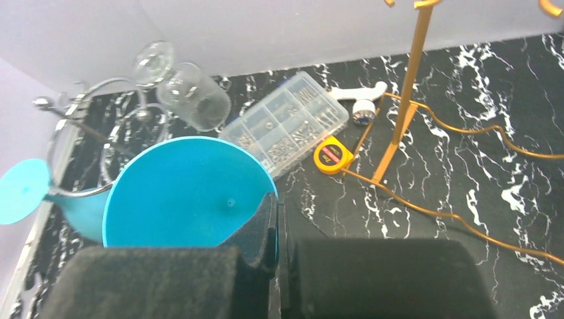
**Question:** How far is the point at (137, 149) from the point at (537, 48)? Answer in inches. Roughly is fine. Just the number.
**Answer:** 31

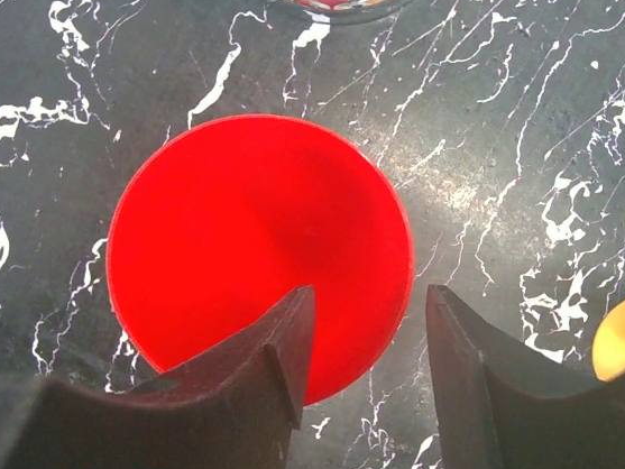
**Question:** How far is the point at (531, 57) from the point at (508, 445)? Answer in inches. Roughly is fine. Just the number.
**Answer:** 11

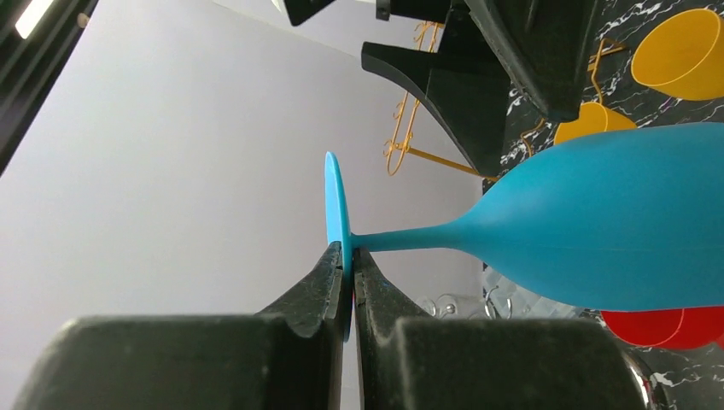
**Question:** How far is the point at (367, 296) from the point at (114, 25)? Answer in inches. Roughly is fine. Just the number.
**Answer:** 38

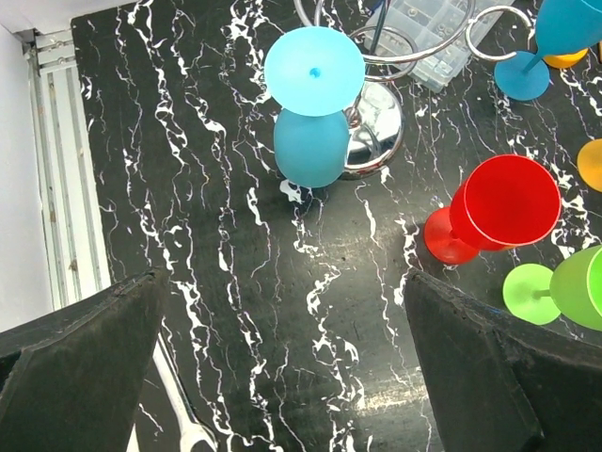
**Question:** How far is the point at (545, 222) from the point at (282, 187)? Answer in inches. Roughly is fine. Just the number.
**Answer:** 12

